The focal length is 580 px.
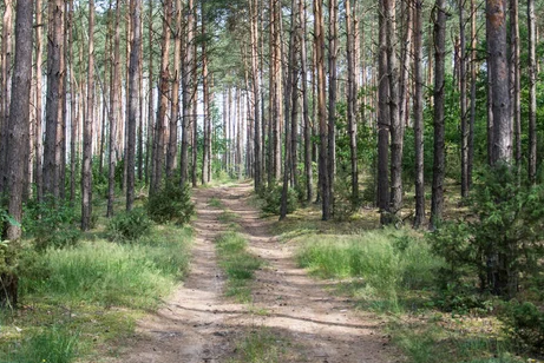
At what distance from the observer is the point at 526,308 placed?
5.78m

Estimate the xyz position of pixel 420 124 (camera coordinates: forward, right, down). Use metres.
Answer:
(15.59, 3.97, -1.53)

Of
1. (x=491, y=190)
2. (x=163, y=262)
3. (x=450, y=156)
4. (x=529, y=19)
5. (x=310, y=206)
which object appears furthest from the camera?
(x=450, y=156)

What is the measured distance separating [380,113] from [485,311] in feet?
32.2

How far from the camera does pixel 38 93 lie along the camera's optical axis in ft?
76.7

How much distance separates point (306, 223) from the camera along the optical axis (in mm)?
18831

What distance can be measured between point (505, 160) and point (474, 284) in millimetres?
2013

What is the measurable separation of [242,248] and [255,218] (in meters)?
8.70

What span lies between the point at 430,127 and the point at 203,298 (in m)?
21.6

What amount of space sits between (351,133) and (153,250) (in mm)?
11395

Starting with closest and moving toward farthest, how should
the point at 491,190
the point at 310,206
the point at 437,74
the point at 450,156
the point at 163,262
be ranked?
the point at 491,190 → the point at 163,262 → the point at 437,74 → the point at 310,206 → the point at 450,156

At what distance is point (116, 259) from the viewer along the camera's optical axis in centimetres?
1032

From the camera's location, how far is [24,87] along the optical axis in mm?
8449

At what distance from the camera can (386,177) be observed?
16.8 meters

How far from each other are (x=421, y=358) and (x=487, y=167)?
3.03 metres

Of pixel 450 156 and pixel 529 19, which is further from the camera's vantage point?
pixel 450 156

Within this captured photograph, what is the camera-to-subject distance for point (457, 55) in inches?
1053

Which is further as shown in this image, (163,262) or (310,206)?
(310,206)

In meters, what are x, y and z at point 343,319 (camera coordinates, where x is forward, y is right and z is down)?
(8.05, 0.99, 1.92)

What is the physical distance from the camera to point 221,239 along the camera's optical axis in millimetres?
16434

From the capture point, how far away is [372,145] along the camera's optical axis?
26.0 m

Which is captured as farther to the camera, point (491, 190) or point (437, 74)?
point (437, 74)

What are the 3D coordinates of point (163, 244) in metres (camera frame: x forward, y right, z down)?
(13.80, -2.61, 1.52)
